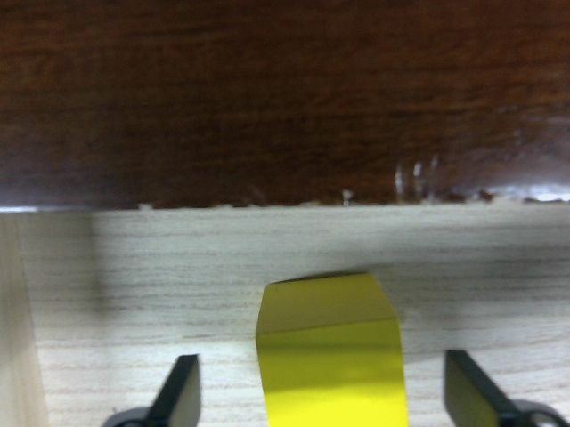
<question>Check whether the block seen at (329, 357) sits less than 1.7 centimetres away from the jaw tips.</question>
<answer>no</answer>
